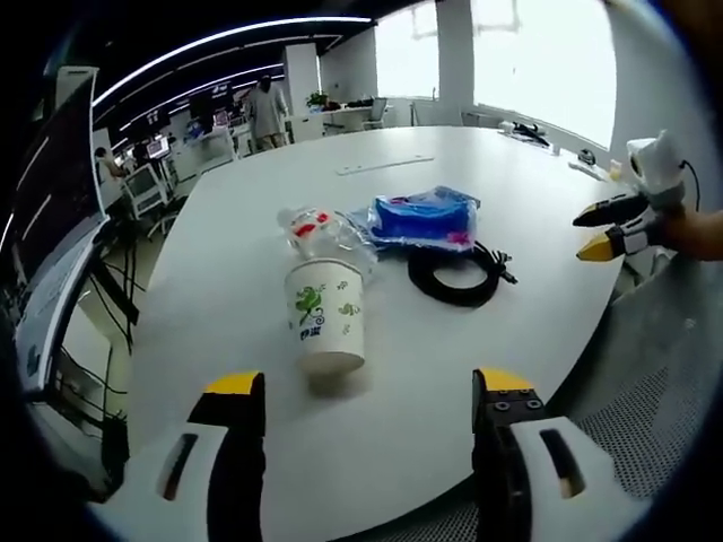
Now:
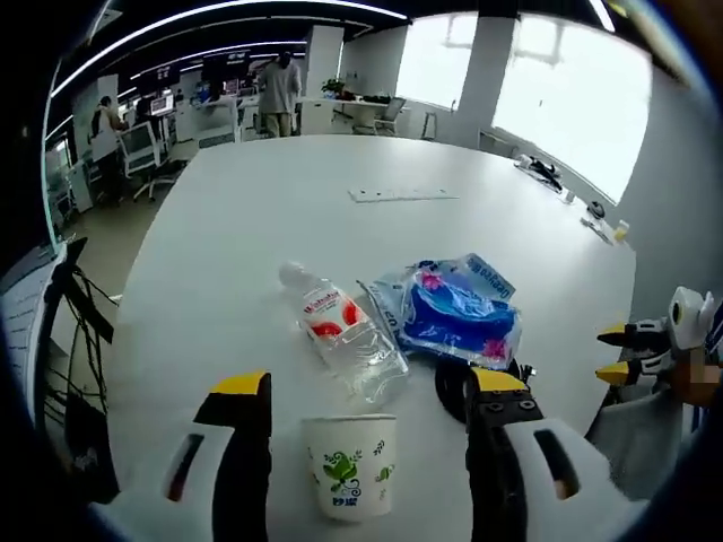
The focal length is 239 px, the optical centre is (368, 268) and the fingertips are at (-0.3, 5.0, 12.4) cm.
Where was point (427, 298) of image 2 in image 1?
[389, 207]
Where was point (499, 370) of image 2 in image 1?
[467, 252]
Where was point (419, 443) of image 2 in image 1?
[398, 318]
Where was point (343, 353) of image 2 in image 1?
[320, 243]
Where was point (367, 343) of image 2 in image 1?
[335, 231]
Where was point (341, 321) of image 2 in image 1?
[315, 221]
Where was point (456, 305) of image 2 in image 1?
[418, 211]
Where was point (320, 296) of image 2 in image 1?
[301, 214]
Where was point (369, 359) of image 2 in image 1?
[341, 245]
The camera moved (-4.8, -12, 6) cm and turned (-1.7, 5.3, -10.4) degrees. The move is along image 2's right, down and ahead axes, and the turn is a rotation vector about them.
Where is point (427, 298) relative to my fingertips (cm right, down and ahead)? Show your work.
In image 1: (389, 207)
Lens distortion: small
Without the rotation = (389, 207) rotated by (1.7, -5.3, 10.4) degrees = (378, 203)
Shift in y = 203 - 298 = -95 px
Pixels from centre = 203 - 268 = -65 px
Depth = (focal length * move down - pixels from centre * move ahead) / shift = (239 * (-12) - (-65) * 6) / (-95) = (-2868 - (-390)) / (-95) = -2478 / (-95) = 26.1 cm
Right of the camera ≈ 6.6 cm
Down from the camera ≈ 3.3 cm
Offset = (right, down, depth) - fingertips = (6.6, 3.3, 26.1) - (-0.3, 5.0, 12.4) = (6.9, -1.7, 13.7) cm
Between the fingers? no
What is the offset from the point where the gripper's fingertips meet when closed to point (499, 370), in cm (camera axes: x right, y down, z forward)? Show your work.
In image 1: (467, 252)
Lens distortion: too large to triangulate
Depth by eye ≈ 21.4 cm
Right of the camera ≈ 14.3 cm
Down from the camera ≈ 11.1 cm
Offset = (right, down, depth) - fingertips = (14.3, 11.1, 21.4) - (-0.3, 5.0, 12.4) = (14.6, 6.1, 9.0) cm
Between the fingers? no
